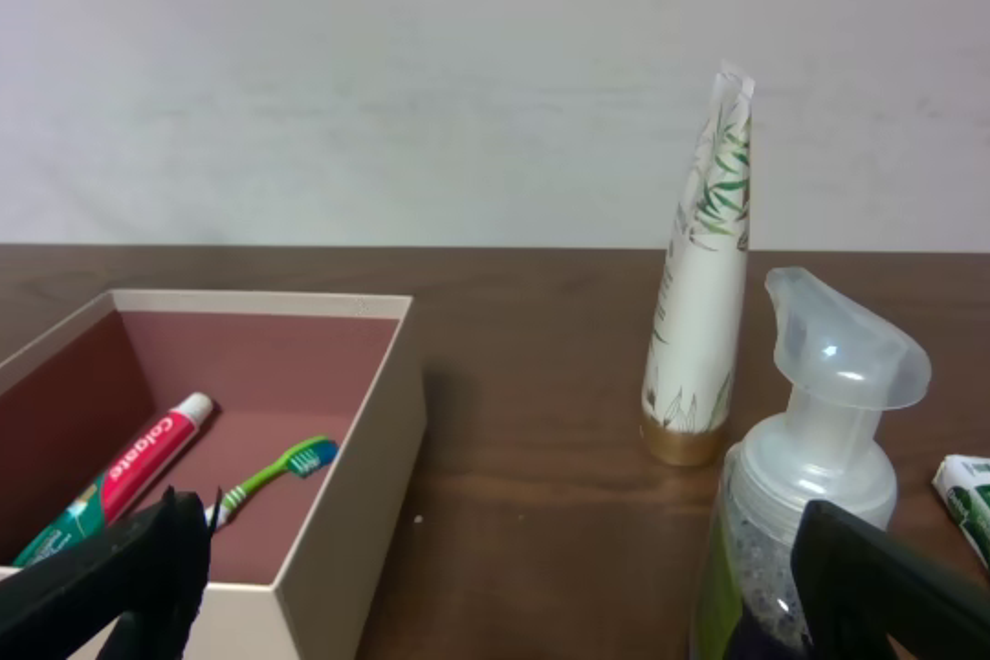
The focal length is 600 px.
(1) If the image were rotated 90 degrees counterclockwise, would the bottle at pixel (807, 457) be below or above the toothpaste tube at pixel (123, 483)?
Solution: above
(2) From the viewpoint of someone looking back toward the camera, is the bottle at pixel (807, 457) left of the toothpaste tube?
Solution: yes
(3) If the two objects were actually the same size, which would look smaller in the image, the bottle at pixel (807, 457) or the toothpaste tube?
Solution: the toothpaste tube
